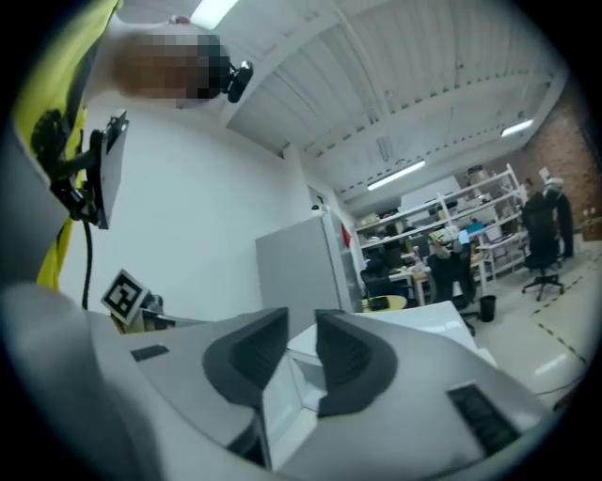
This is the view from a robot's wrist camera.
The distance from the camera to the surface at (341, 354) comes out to 68 mm.
